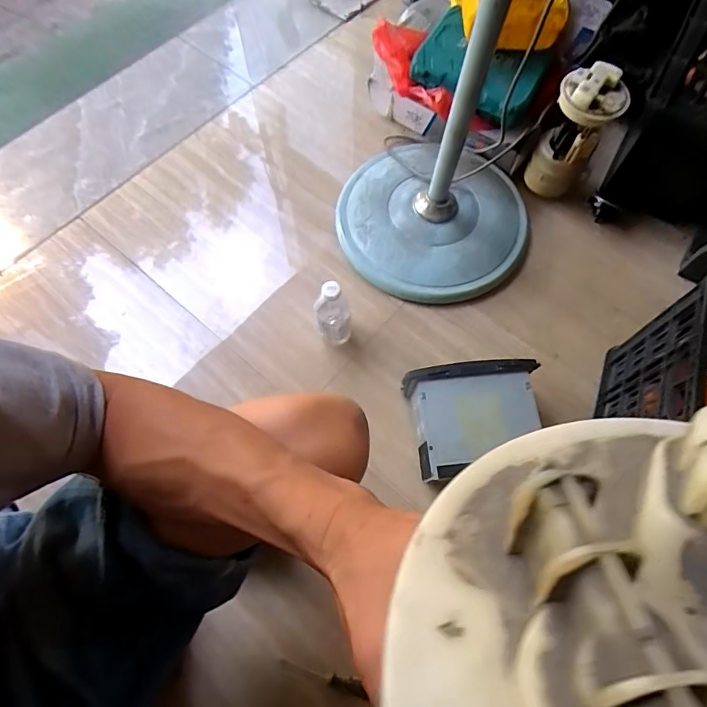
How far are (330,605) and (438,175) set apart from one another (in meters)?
0.754

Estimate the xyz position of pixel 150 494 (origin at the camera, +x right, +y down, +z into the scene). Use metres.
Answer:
(-0.136, 0.094, 0.302)

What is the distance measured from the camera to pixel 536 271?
0.850 m

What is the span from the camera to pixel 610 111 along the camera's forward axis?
0.760 m

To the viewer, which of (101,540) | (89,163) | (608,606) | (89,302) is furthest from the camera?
(89,163)

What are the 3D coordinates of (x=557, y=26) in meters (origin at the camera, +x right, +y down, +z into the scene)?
(0.354, -0.567, 0.782)

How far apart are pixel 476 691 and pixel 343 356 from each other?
30.61 inches

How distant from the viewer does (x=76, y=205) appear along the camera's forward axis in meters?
0.933

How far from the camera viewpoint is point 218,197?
0.966 m

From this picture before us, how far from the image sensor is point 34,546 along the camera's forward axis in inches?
13.88

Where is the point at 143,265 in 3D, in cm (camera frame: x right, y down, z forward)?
(-42.2, -17.7, 90.5)

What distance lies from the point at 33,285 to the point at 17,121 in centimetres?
51.1

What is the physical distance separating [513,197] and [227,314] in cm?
62.8

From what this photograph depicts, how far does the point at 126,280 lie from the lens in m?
0.883

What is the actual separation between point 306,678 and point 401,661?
27.73 inches

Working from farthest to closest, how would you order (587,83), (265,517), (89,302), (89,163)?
1. (89,163)
2. (89,302)
3. (587,83)
4. (265,517)

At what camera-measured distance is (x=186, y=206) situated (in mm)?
946

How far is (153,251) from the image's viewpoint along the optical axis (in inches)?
35.99

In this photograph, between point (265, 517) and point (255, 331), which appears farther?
point (255, 331)

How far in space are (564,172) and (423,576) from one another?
980 millimetres

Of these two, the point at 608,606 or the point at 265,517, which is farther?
the point at 265,517

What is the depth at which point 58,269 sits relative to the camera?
890 mm

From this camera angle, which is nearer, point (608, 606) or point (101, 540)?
point (608, 606)
